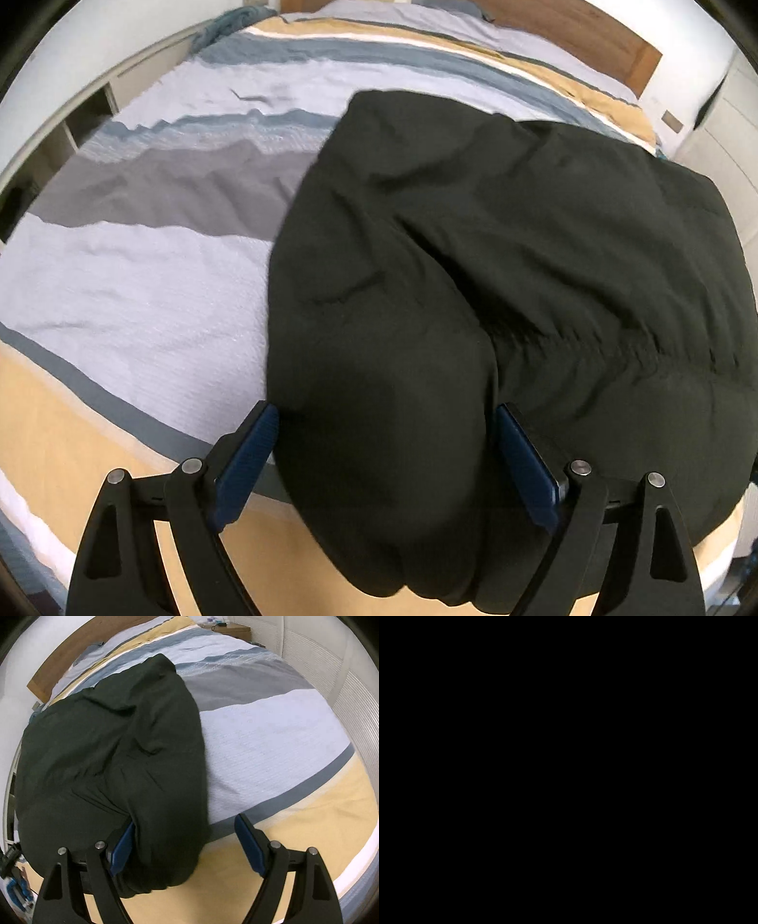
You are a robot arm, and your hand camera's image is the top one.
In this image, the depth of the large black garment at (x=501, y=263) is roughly 13.9 centimetres.
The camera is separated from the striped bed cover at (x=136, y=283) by 13.0 centimetres.
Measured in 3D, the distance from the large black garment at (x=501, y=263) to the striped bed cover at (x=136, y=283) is 20.0 centimetres.
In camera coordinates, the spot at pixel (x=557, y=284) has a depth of 13.5 centimetres.
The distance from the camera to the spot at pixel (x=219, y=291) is 13.4 centimetres.
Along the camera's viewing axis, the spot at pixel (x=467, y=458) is 10.2 centimetres out.
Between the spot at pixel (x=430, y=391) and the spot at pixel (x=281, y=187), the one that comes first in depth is the spot at pixel (x=430, y=391).
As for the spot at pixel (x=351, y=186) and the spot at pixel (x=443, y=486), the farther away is the spot at pixel (x=351, y=186).
